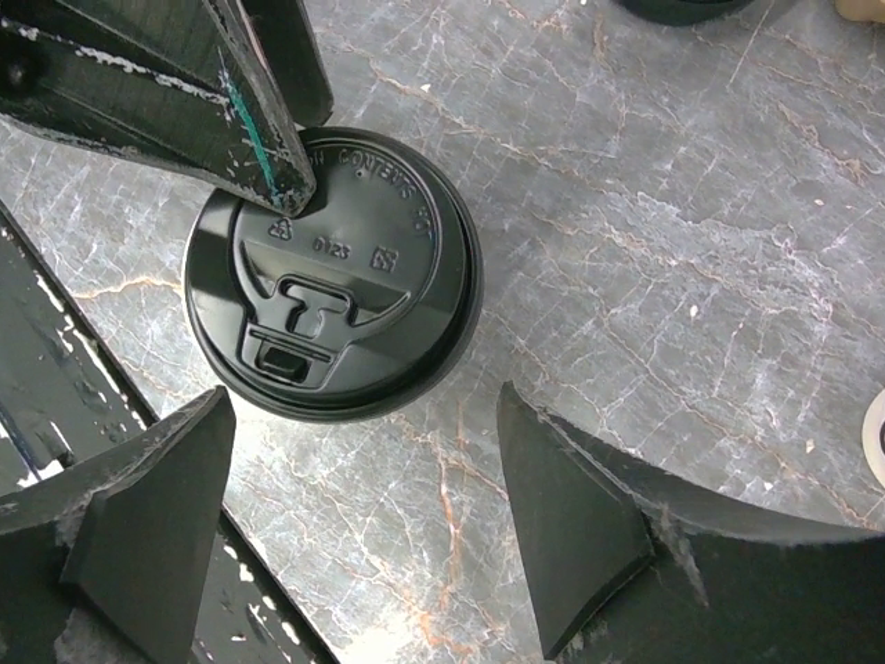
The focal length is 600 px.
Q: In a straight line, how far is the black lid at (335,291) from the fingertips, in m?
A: About 0.037 m
